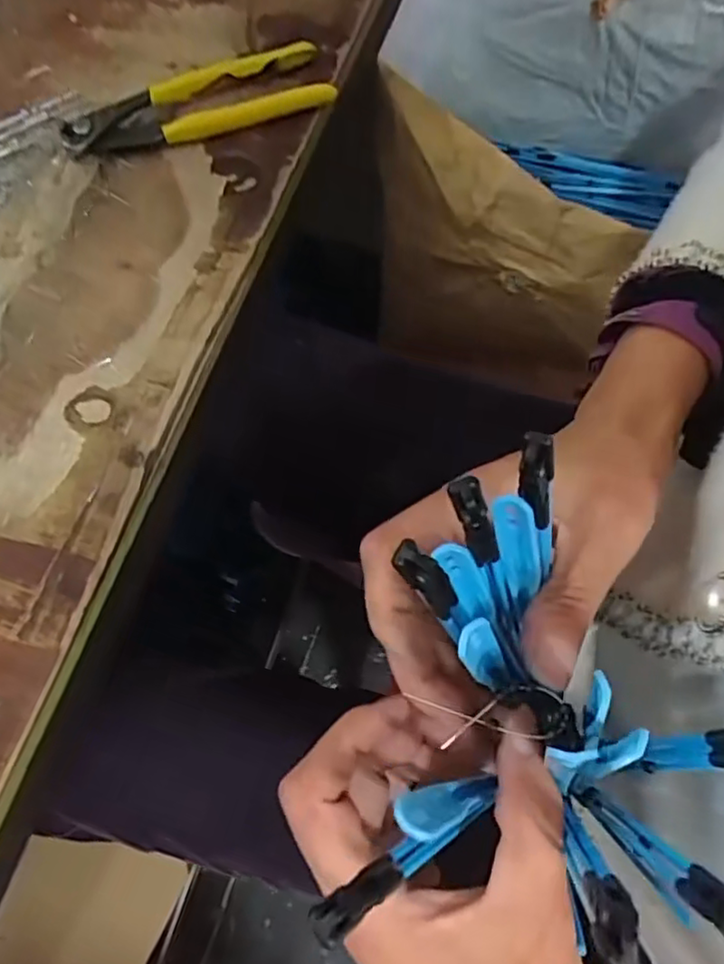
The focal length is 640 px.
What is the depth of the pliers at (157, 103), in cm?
39.2
